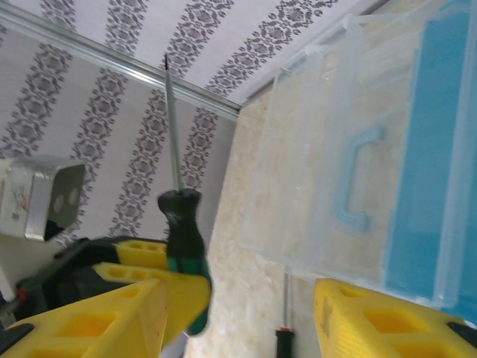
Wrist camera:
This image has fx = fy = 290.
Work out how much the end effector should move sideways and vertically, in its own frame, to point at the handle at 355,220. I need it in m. Right 0.143 meters and down 0.126 meters
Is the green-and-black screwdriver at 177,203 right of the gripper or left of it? Left
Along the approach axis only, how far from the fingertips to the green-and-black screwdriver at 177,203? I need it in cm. 7.7 centimeters
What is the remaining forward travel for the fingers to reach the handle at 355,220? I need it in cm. 23.3 centimeters
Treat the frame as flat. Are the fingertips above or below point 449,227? Below
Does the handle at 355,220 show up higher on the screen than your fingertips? Yes
